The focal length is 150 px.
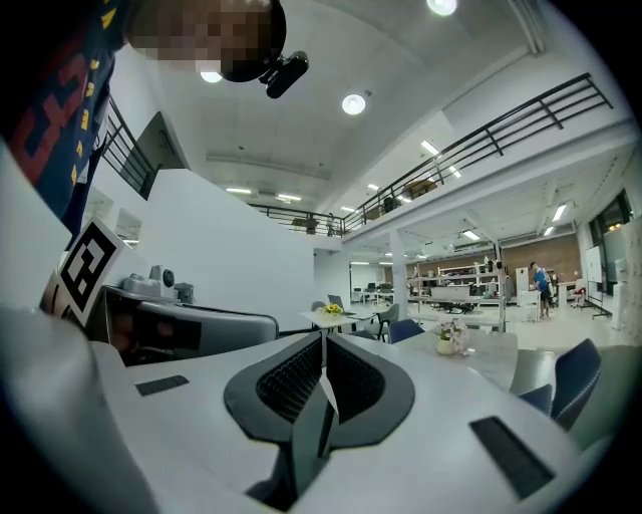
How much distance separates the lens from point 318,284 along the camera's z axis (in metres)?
5.736

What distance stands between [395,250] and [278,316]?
2926 mm

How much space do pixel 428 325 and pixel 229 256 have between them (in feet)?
15.455

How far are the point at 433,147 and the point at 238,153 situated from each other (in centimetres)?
633.7

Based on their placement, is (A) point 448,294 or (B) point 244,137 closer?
(A) point 448,294

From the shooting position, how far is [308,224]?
4925mm

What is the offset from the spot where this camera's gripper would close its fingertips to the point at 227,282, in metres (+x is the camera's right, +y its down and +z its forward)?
(-1.652, 0.339, 2.264)

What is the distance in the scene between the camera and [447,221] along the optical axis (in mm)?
3068

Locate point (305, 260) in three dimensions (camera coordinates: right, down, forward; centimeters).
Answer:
(-37.2, 1.1, 327.4)

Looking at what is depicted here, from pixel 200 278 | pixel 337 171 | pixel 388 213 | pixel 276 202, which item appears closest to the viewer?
pixel 200 278

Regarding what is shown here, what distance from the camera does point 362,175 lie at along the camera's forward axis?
4.476 meters

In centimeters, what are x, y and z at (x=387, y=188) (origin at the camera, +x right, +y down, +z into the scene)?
(176.0, -194.2, 368.7)

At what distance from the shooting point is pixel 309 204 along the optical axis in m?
7.071

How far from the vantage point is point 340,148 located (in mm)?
4276

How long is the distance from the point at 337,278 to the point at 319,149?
485.4cm

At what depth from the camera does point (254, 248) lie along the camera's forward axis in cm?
269.8

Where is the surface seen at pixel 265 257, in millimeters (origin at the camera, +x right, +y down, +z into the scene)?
(-1092, -49, 2786)

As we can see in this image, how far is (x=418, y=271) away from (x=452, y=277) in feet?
2.984

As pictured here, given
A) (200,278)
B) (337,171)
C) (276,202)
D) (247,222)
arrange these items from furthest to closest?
(276,202)
(337,171)
(247,222)
(200,278)

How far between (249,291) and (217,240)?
1.086 metres

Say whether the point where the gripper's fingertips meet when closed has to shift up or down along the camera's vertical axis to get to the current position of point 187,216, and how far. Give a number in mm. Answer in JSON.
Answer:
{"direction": "up", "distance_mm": 825}

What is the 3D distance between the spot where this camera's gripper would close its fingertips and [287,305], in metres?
2.992

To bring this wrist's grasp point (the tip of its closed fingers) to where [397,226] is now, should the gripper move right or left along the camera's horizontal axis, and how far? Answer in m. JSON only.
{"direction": "right", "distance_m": 1.762}

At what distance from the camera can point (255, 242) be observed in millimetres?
2720

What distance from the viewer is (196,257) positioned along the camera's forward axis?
2.138 m

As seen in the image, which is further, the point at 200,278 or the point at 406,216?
the point at 406,216

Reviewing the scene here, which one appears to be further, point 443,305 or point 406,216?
point 443,305
